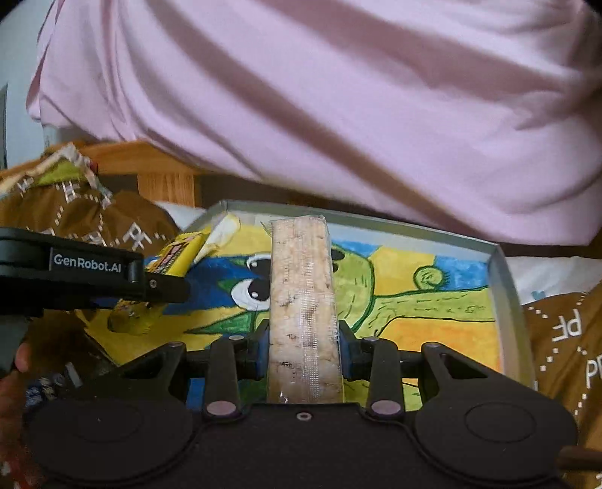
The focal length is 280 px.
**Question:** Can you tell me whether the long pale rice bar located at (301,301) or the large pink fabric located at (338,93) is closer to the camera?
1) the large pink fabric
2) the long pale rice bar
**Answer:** 2)

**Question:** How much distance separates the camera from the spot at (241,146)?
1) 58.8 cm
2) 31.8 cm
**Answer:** 2)

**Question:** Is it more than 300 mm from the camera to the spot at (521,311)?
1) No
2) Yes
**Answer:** 1)

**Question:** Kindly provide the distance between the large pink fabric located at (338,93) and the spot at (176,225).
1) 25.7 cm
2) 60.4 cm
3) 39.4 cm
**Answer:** 1)

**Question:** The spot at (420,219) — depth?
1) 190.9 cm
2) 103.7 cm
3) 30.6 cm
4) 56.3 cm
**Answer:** 3)

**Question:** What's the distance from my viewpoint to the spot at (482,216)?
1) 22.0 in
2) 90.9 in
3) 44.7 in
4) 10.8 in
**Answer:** 4)

